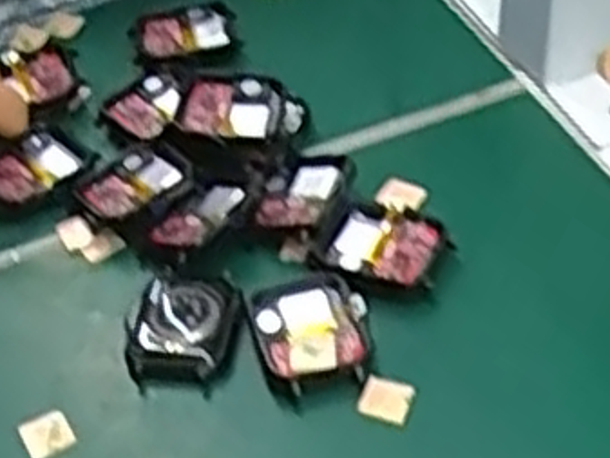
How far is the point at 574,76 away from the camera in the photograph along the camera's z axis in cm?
51.8

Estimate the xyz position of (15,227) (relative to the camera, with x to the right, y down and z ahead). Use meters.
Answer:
(-0.112, -0.001, 0.484)

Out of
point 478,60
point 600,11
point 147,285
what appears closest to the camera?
point 147,285

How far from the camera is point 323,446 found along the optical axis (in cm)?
40.8

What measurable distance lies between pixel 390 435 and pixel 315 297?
0.058m

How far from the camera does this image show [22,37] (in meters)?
0.576

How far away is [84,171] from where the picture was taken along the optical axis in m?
0.497

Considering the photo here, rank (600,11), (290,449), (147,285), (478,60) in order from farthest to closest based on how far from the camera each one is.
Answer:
1. (478,60)
2. (600,11)
3. (147,285)
4. (290,449)

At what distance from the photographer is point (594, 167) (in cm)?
49.1

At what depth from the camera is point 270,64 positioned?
0.608m

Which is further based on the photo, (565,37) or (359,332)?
(565,37)

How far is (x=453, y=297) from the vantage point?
0.444m

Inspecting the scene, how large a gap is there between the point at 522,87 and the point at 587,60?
0.029 metres

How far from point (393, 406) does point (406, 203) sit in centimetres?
9.2

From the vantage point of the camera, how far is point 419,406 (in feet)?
1.357

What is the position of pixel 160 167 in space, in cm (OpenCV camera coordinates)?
(-5.6, -2.4, 48.9)

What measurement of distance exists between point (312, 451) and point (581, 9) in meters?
0.213

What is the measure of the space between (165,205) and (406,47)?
17.4cm

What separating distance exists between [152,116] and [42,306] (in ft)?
0.336

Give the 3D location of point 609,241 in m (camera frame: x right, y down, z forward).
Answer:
(0.111, 0.005, 0.460)

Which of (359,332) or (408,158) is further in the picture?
(408,158)

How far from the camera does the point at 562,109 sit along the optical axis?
1.681ft

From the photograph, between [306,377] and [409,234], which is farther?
[409,234]
